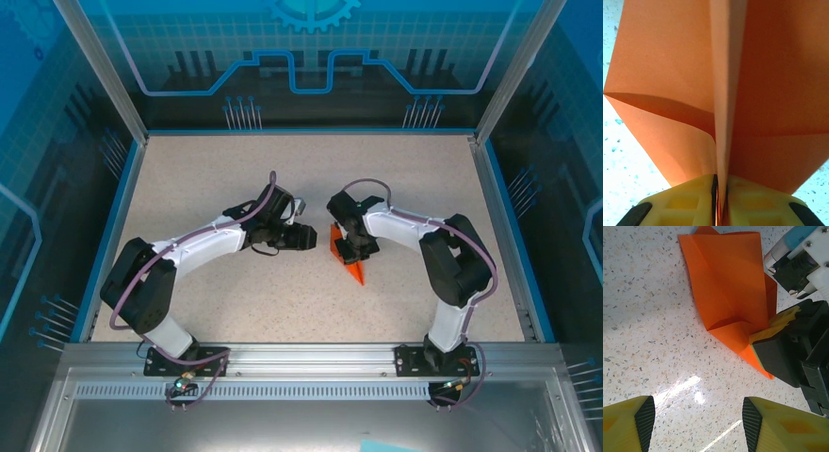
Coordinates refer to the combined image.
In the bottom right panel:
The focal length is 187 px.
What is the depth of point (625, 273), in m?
0.157
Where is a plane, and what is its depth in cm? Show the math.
Location: (729, 289)
Edges: (698, 311), (776, 290)
Span in pixels = √((776 - 698)² + (311 - 290)²) = 81 px
Physical span ≈ 8.7 cm
Distance from the camera = focal length × physical span / span in pixels = 187 × 8.7 / 81 = 20.1 cm
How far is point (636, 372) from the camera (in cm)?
16.6
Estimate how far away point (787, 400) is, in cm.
28.5
